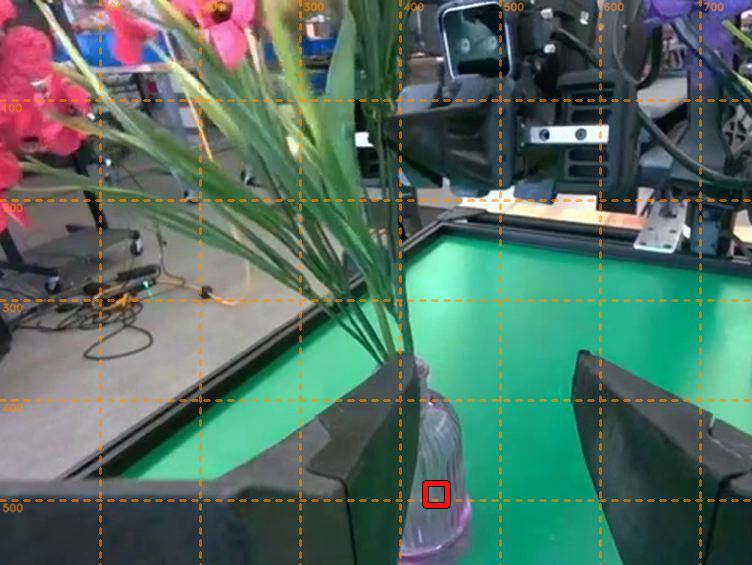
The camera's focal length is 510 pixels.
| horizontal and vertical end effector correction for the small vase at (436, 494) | 2.0 cm left and 14.8 cm down |
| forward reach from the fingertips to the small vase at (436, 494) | 12.7 cm |
